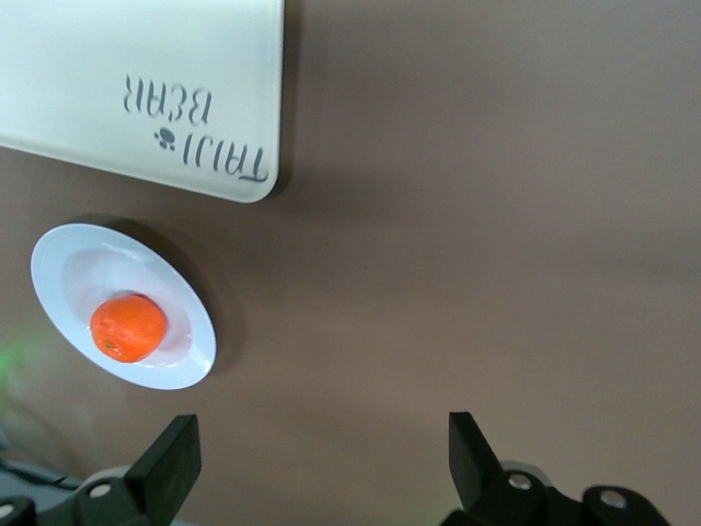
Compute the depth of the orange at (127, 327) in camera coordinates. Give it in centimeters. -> Roughly 43.4 centimeters from the viewpoint.
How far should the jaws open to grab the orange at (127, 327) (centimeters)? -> About 7.1 centimeters.
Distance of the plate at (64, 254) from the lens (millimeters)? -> I'd say 434 millimeters.
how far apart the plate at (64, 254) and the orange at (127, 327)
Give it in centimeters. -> 10.0 centimeters
